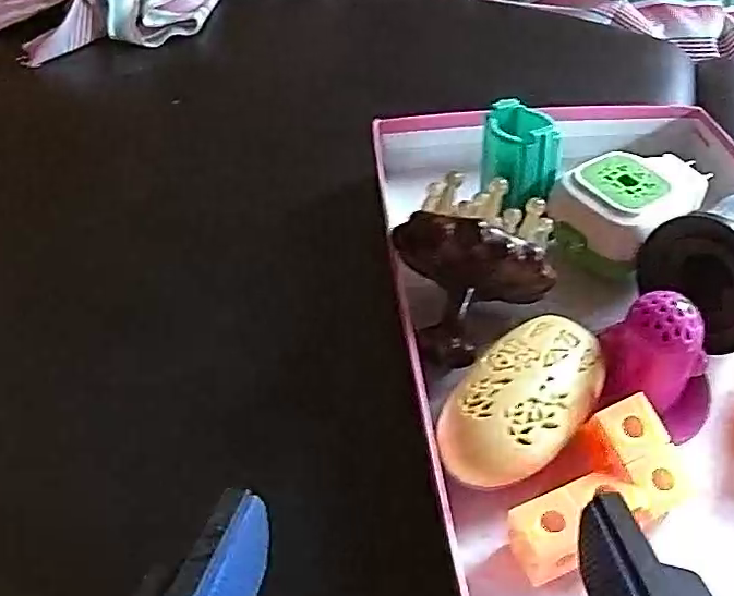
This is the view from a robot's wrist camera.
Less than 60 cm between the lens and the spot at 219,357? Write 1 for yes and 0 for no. 1
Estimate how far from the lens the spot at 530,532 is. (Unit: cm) Maybe 18.3 cm.
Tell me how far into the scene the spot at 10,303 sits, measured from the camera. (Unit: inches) 12.0 in from the camera.
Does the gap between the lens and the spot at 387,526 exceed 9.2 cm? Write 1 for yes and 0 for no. 1
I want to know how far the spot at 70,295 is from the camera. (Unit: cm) 30.5 cm, roughly.
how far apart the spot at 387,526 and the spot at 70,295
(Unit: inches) Roughly 7.6 in.
